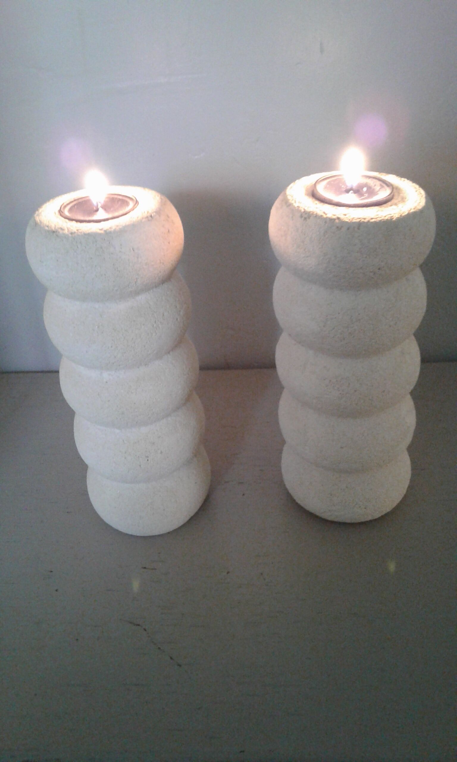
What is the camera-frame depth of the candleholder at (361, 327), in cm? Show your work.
Opposite edges: (342, 175), (342, 521)
Actual size across the line of sight ≈ 19.9 cm
Apparent size = 521 - 175 = 346 px
Focal length ≈ 640 px
Depth = focal length · actual size / apparent size = 640 · 19.9 / 346 = 36.8 cm
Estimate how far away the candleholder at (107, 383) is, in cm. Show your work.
Opposite edges: (107, 188), (147, 537)
Actual size across the line of sight ≈ 20.2 cm
Apparent size = √((147 - 107)² + (537 - 188)²) = 351 px
Depth = focal length · actual size / apparent size = 640 · 20.2 / 351 = 36.8 cm
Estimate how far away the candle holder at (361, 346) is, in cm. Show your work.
Opposite edges: (341, 174), (341, 522)
Actual size across the line of sight ≈ 20.0 cm
Apparent size = 522 - 174 = 348 px
Depth = focal length · actual size / apparent size = 640 · 20.0 / 348 = 36.8 cm
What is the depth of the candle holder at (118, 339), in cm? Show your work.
Opposite edges: (107, 188), (147, 536)
Actual size across the line of sight ≈ 20.2 cm
Apparent size = √((147 - 107)² + (536 - 188)²) = 350 px
Depth = focal length · actual size / apparent size = 640 · 20.2 / 350 = 36.9 cm
